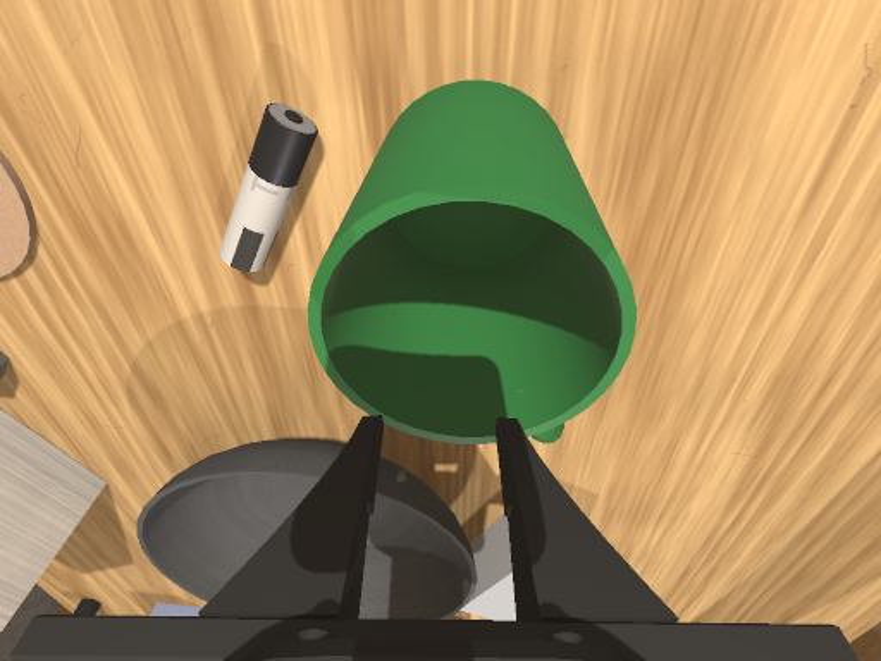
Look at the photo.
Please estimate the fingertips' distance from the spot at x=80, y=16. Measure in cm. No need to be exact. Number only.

18

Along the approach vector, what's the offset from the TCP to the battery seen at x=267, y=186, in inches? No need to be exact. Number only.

3

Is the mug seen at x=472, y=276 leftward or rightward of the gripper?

right

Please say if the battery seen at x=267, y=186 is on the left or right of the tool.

left

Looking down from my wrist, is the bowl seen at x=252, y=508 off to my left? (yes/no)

yes

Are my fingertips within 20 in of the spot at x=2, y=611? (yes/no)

yes

